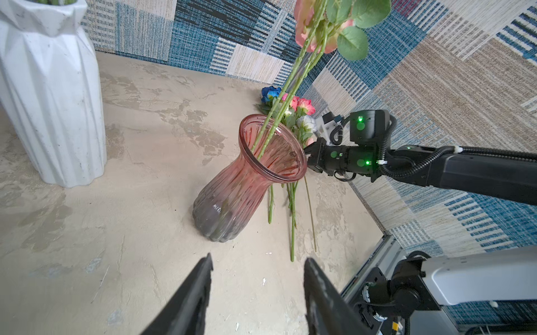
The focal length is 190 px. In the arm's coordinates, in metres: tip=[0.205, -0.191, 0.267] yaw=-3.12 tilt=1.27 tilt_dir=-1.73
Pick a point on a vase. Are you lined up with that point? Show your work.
Vase: at (228, 200)
Spot straight below the gripper: (164, 323)
Error right in the picture ≈ 0.030 m
Error up in the picture ≈ 0.124 m
Picture right, in the arm's axes = (cos(yaw), sin(yaw)) = (cos(-3.12), sin(-3.12)) = (-1.000, -0.022)
Picture up, in the arm's axes = (-sin(yaw), cos(yaw)) = (0.022, -1.000)
Move = error right * picture right + error up * picture up = 0.030 * (-1.000, -0.022) + 0.124 * (0.022, -1.000) = (-0.027, -0.125) m
New position = tip + move = (0.205, -0.191) + (-0.027, -0.125) = (0.178, -0.316) m
Distance to move = sqrt((-0.027)^2 + (-0.125)^2) = 0.128 m
Lined up (within 0.02 m)? 0.128 >= 0.02, so no
